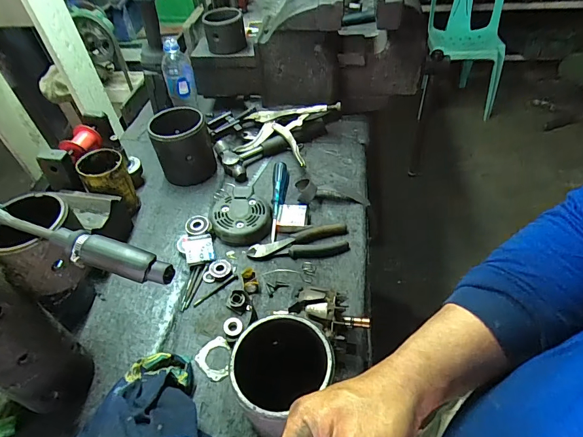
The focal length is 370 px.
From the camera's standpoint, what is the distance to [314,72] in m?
0.825

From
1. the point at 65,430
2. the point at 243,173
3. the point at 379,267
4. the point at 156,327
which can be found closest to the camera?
the point at 65,430

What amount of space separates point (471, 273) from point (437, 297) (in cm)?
126.9

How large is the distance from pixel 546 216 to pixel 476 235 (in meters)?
1.508

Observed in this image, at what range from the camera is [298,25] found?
2.412 ft

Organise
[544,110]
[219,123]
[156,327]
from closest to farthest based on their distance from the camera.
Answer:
1. [156,327]
2. [219,123]
3. [544,110]

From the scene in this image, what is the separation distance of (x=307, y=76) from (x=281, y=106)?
0.091 meters

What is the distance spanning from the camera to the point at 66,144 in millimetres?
660

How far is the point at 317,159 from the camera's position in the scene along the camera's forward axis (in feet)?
2.632

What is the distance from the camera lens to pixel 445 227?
1.686 meters

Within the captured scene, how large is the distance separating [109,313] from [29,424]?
0.162 meters

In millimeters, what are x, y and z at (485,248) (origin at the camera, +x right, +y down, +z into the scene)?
(887, 137, 1710)

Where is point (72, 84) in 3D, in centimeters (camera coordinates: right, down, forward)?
(-53.1, -32.4, 90.4)

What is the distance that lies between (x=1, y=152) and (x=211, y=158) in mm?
723

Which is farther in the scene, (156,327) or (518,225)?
(518,225)

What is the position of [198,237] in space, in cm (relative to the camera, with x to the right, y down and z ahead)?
(-15.8, 3.2, 63.5)

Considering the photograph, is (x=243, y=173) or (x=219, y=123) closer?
(x=243, y=173)

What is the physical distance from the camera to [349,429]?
0.840 ft

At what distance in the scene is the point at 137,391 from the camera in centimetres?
44.8

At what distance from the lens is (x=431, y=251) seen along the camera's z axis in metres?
1.626

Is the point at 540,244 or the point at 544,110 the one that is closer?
the point at 540,244

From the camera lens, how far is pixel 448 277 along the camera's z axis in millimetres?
1601

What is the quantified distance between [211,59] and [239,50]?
76 mm
